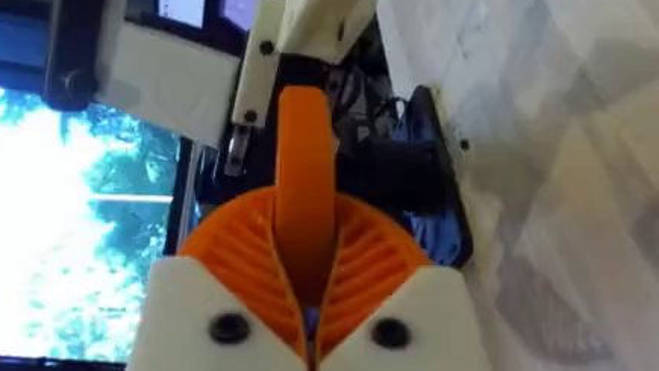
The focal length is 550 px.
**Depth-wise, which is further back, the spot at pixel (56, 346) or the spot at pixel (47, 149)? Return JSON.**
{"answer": "spot at pixel (47, 149)"}

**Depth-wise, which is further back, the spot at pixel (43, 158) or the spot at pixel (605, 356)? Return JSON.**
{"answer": "spot at pixel (43, 158)"}

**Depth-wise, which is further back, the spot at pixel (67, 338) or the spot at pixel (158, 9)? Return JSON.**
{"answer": "spot at pixel (67, 338)"}

